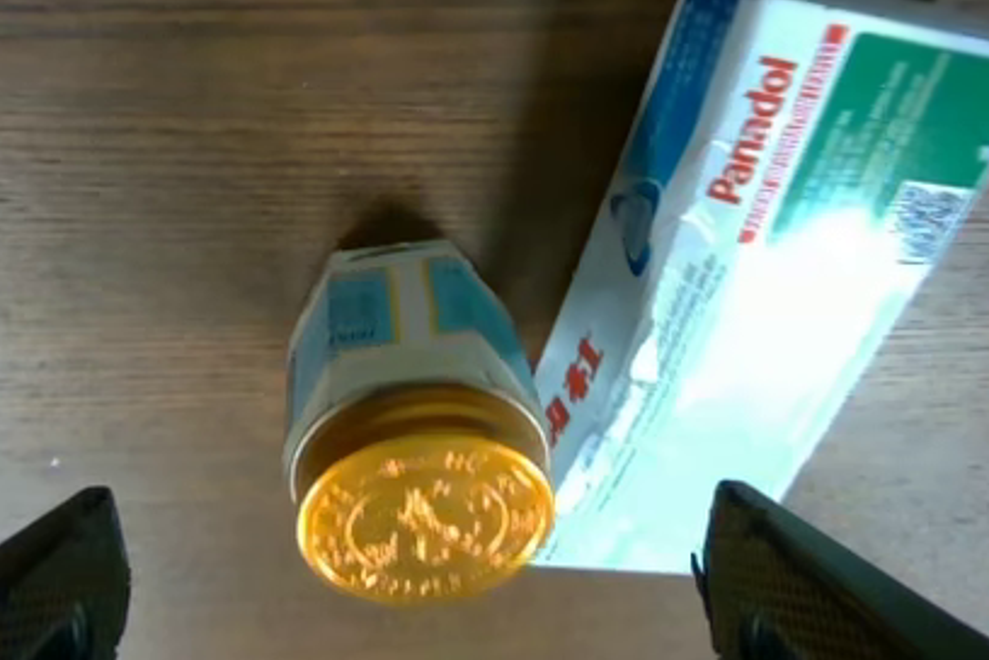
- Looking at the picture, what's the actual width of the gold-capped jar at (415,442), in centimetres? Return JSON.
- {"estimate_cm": 3.5}
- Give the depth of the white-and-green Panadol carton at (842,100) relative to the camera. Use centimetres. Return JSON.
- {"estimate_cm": 11.0}
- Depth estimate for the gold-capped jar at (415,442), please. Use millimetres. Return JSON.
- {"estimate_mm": 97}
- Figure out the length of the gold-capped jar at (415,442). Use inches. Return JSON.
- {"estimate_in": 2.3}
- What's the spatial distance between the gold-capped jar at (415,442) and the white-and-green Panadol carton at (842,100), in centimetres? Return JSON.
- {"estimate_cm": 7.6}
